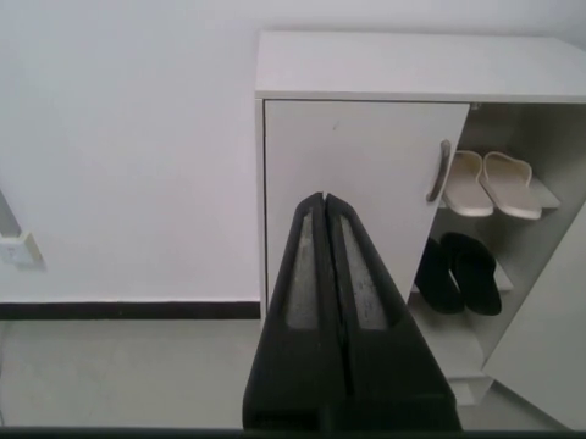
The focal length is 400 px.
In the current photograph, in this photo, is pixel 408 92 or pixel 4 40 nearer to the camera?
pixel 408 92

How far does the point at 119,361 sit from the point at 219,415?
320 mm

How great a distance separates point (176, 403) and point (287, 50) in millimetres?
883

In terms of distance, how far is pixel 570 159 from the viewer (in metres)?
0.69

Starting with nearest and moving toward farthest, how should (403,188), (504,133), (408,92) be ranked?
(408,92) → (403,188) → (504,133)

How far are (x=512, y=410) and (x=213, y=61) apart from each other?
111.0cm

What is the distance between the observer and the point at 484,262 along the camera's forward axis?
2.825 ft

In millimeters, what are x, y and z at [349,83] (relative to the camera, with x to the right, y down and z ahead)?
(69, -165, 488)

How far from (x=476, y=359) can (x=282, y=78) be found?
0.83 metres

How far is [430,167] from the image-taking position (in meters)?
0.55

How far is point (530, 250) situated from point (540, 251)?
2.9 centimetres

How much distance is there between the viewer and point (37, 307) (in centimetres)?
112.7

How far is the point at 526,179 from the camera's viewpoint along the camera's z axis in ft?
2.37

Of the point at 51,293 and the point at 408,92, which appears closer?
the point at 408,92

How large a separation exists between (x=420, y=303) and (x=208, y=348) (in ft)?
1.95

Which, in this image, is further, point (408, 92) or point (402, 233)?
point (402, 233)

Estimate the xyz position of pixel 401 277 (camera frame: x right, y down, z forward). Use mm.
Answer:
(186, 100, 691)

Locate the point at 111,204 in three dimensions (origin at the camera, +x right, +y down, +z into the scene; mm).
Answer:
(-421, -35, 925)

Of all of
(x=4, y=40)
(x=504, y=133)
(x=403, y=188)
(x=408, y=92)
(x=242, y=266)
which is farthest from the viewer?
(x=242, y=266)

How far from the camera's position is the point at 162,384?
3.426ft

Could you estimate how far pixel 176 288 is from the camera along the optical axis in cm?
110.9

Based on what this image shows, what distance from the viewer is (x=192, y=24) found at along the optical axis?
0.70 m

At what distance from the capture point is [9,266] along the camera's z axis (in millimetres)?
1032
